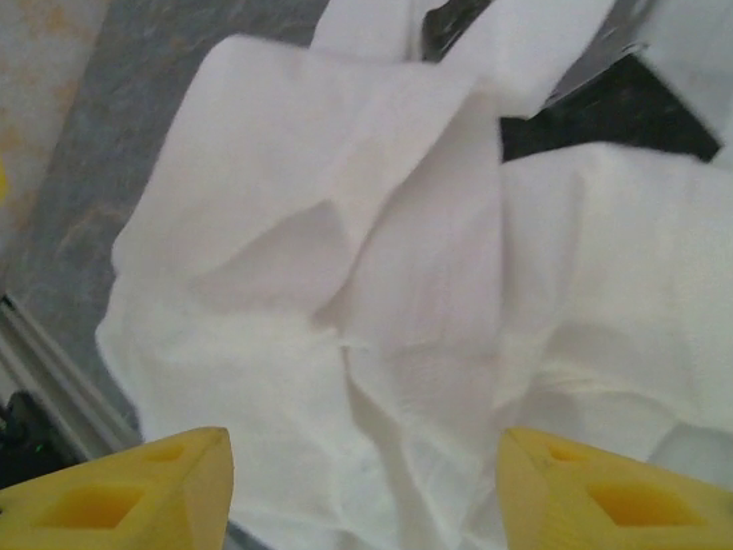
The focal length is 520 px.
For this image, is the camera closer to the point at (582, 450) or not, when compared with the point at (238, 139)? True or false?
Answer: true
Could you estimate how far the point at (565, 36) is from the camera?
Answer: The point at (565, 36) has a depth from the camera of 13.8 cm.
How far is the point at (721, 297) from where the picture was taken?
Answer: Measured from the camera, the point at (721, 297) is 12.3 cm away.
Tell me if the point at (548, 131) is nearer to the camera than 20 cm. True or false?
Answer: true
What is the depth value of the point at (317, 305)?
Answer: From the lens, the point at (317, 305) is about 14.3 cm away.
